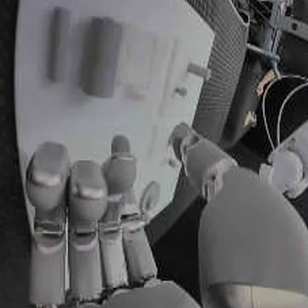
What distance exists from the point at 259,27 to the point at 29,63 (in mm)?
1518

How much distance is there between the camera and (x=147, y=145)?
0.315 meters

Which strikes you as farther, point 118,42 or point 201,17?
point 201,17

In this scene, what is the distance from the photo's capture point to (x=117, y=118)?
0.780 ft

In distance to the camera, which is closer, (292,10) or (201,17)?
(201,17)

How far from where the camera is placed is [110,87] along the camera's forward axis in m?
0.169

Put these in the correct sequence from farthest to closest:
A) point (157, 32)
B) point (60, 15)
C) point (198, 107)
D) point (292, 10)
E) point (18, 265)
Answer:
1. point (292, 10)
2. point (198, 107)
3. point (157, 32)
4. point (18, 265)
5. point (60, 15)

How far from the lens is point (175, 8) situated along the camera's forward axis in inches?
9.87

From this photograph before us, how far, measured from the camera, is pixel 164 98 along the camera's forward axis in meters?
0.306

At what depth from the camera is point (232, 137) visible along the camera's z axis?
1440 millimetres

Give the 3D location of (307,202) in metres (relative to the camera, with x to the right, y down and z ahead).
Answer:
(1.961, 0.451, 1.787)

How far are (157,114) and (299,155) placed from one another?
33.7cm

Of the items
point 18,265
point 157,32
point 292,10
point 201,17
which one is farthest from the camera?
point 292,10

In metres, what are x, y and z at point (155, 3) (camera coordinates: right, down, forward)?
(0.001, -0.162, 0.216)

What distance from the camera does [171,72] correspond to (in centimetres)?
29.5

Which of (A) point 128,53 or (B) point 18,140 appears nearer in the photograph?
(B) point 18,140

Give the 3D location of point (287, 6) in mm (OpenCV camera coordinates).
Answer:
(919, -873, 941)

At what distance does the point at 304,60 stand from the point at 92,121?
53.50 inches

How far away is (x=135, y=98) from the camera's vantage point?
0.825ft

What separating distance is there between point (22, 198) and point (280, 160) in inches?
18.47

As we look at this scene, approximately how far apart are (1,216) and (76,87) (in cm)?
13.1

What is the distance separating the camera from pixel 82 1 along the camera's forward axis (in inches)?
5.68

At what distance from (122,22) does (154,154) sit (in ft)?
0.655
